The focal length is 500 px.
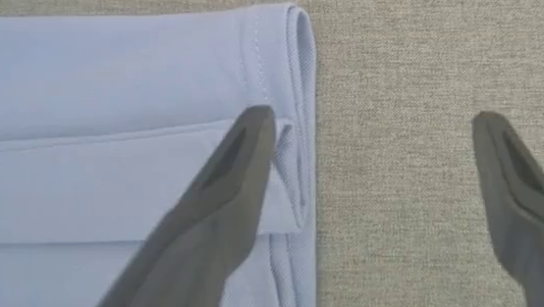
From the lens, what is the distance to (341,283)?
18.1cm

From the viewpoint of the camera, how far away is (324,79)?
0.604 feet

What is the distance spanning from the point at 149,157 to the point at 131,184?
0.035ft

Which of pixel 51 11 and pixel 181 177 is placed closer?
pixel 181 177

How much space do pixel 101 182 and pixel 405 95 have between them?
0.367ft

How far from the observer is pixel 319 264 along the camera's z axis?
183 mm

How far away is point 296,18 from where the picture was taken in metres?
0.178

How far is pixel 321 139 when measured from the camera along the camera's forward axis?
0.184 metres

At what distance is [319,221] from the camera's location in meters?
0.183

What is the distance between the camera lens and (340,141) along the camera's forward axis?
0.182 meters

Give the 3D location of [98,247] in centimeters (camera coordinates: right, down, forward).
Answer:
(-5.9, 3.2, 19.3)

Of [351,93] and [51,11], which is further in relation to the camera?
[51,11]

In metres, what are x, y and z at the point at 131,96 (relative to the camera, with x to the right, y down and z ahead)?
(-0.050, -0.021, 0.188)

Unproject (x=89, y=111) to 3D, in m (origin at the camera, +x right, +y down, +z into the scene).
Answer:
(-0.065, -0.016, 0.192)

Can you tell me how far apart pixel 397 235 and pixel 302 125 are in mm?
51

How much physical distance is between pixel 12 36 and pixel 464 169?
175 mm

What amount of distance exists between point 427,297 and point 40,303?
0.444 ft

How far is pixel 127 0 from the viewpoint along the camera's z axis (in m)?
0.202

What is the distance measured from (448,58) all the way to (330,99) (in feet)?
0.153

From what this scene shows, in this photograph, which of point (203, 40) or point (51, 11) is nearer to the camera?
point (203, 40)

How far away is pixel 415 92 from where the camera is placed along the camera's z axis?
7.01 inches
